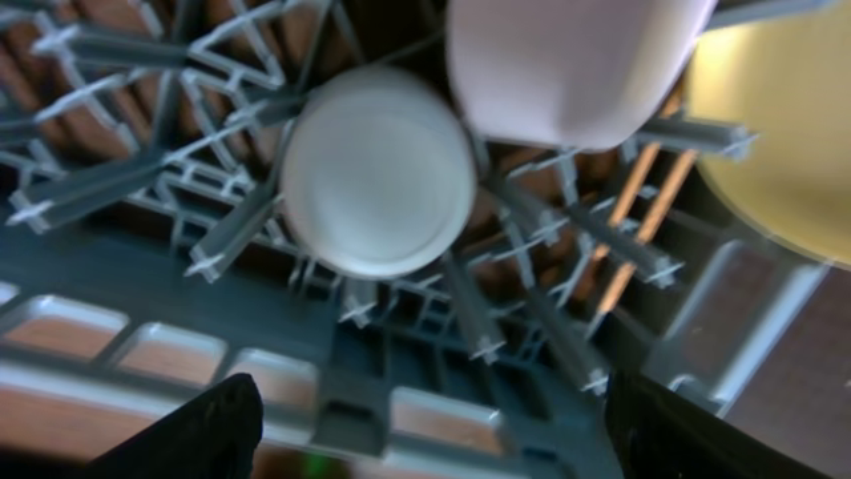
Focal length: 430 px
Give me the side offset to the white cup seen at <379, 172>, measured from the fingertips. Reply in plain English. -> Centering the tool tip on the white cup seen at <379, 172> calls for a sideways translation of 13 mm left.
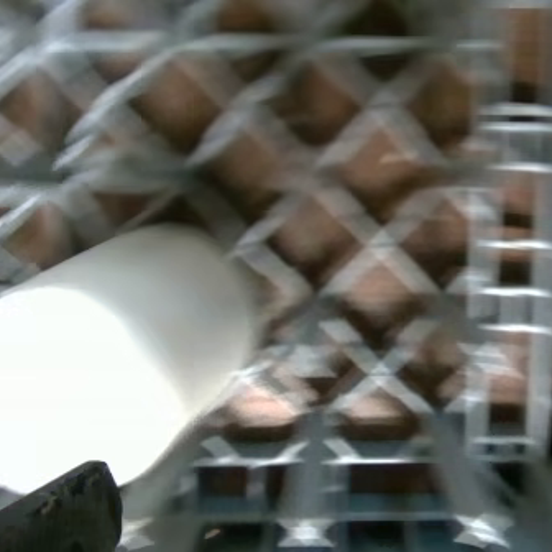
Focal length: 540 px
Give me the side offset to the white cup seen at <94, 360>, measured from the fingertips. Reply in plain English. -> Centering the tool tip on the white cup seen at <94, 360> calls for a sideways translation of 63 mm left.
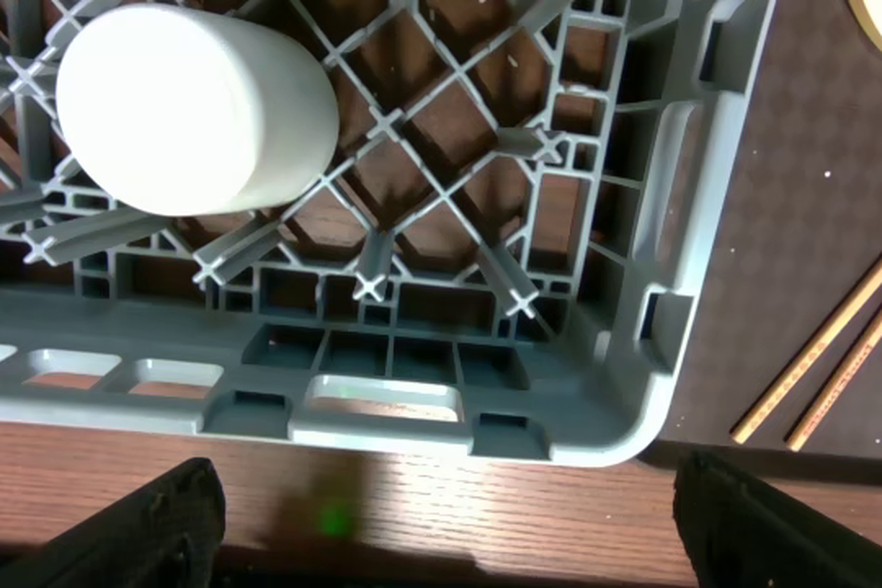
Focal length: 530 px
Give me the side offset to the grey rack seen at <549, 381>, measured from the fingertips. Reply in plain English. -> Centering the tool tip on the grey rack seen at <549, 381> calls for a sideways translation of 48 mm right.
